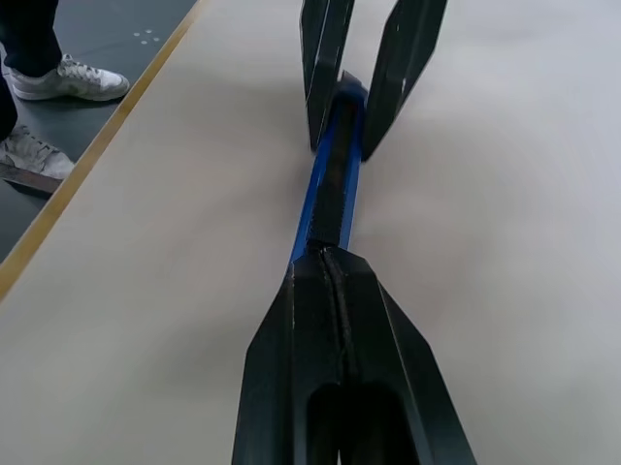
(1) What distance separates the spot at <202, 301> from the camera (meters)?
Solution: Roughly 0.100 meters from the viewpoint.
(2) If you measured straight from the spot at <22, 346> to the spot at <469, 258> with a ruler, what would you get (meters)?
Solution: 0.122 meters or so.
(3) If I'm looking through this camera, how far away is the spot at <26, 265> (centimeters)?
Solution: I'd estimate 9.8 centimeters.
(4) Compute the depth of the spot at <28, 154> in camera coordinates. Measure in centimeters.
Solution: I'd estimate 85.6 centimeters.
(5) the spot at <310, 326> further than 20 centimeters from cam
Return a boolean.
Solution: false
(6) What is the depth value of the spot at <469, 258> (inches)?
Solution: Roughly 4.7 inches from the viewpoint.
